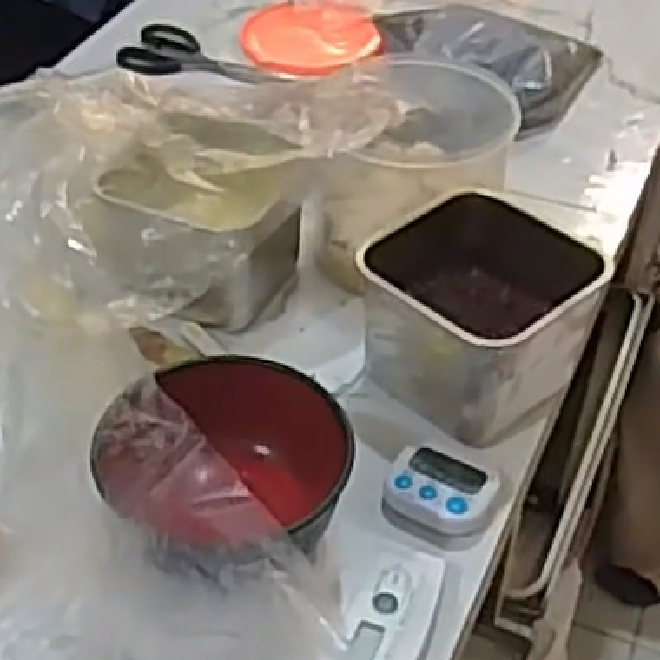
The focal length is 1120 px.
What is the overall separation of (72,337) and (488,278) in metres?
0.299

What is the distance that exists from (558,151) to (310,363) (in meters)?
0.390

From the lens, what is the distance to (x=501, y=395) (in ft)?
2.419

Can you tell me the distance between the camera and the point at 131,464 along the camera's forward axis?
22.98 inches

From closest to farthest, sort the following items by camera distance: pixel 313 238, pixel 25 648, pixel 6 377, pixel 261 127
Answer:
1. pixel 25 648
2. pixel 6 377
3. pixel 261 127
4. pixel 313 238

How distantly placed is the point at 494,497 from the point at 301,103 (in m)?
0.334

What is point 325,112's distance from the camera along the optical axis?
81.9 centimetres

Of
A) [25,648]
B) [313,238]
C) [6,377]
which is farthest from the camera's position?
[313,238]

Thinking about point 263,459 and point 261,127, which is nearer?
point 263,459

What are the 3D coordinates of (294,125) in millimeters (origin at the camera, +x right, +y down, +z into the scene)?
(-26, -148, 821)

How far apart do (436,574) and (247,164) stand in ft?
1.018

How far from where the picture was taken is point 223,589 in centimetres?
55.5

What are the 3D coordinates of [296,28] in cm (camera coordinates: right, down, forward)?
(-3.7, -32.0, 120.7)

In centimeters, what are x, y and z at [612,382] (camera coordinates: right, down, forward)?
(26.3, 5.0, 106.5)

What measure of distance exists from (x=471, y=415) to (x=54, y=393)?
0.272 m

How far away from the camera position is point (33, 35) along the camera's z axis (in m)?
1.607

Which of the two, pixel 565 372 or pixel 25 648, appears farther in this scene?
pixel 565 372

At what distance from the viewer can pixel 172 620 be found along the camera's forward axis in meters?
0.564

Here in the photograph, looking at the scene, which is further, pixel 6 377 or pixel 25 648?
pixel 6 377

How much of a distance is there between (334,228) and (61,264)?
22.2cm

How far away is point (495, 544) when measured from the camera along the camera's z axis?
72.3cm

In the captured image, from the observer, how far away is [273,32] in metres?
1.204

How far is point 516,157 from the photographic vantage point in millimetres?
1084
